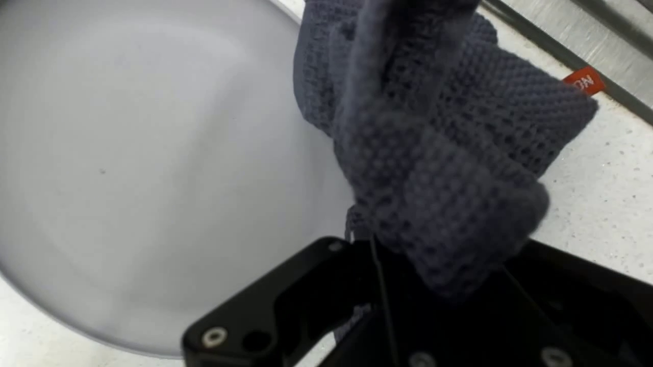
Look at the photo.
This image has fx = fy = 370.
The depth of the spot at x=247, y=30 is 21.0 cm.
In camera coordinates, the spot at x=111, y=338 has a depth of 27.4 cm.
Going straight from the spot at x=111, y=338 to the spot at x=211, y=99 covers 19.4 cm.
